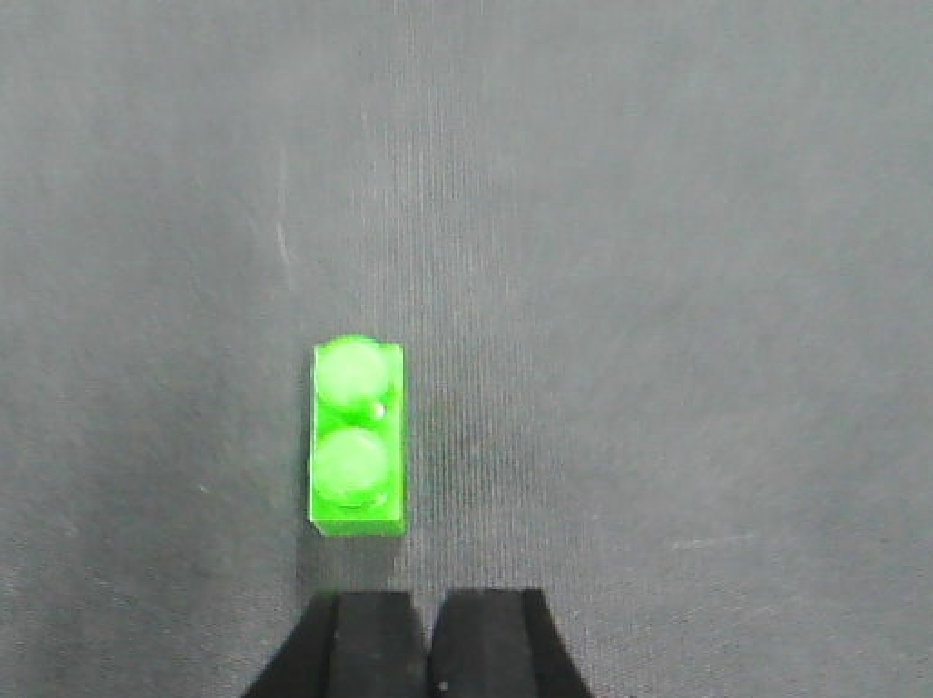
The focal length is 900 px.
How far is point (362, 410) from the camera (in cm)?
29.6
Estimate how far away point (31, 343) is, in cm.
35.1
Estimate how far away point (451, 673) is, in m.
0.09
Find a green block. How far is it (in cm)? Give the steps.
Pixel: (358, 372)
Edges: (313, 436), (403, 436)
Size in pixels = 403 - 313 = 90 px
Real size: about 3.1 cm
Distance from the camera = focal length * real size / size in pixels = 900 * 3.1 / 90 = 31.0 cm
